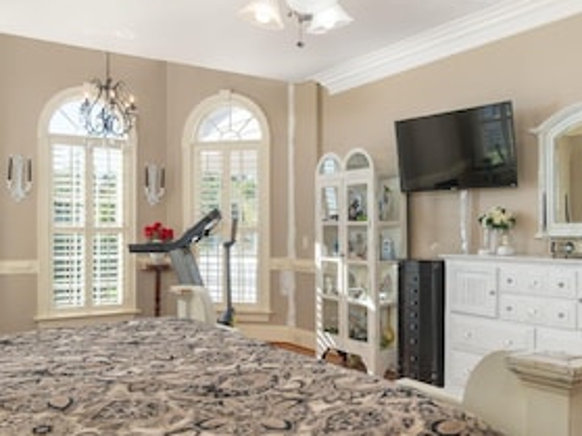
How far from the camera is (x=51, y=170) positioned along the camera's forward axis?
5.71 meters

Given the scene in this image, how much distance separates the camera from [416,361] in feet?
14.0

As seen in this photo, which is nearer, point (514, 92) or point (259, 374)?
point (259, 374)

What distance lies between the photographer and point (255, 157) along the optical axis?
6269mm

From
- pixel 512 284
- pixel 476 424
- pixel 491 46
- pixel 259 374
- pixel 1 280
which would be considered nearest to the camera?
pixel 476 424

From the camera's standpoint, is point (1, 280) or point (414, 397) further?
point (1, 280)

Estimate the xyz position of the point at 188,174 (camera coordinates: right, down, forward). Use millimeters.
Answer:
(-1116, -472, 6247)

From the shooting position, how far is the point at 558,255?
3705 millimetres

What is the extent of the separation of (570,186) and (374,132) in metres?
2.04

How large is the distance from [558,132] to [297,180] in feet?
9.62

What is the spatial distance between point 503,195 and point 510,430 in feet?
9.87

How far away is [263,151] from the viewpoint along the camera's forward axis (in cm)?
624

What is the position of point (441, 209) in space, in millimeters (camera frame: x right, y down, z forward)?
(1229, -64, 4715)

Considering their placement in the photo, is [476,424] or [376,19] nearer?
[476,424]

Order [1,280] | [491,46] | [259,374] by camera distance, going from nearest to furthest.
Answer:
1. [259,374]
2. [491,46]
3. [1,280]

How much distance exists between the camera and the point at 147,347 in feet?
7.08

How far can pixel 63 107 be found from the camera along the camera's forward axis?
5775mm

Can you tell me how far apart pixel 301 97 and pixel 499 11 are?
8.18 ft

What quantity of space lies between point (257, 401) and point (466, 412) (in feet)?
1.79

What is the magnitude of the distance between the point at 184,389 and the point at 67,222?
182 inches

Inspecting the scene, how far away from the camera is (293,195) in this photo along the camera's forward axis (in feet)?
20.2

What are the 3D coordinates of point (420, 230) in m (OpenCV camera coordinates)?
(1.10, 0.11, 4.91)

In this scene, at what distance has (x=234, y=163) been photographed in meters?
6.27
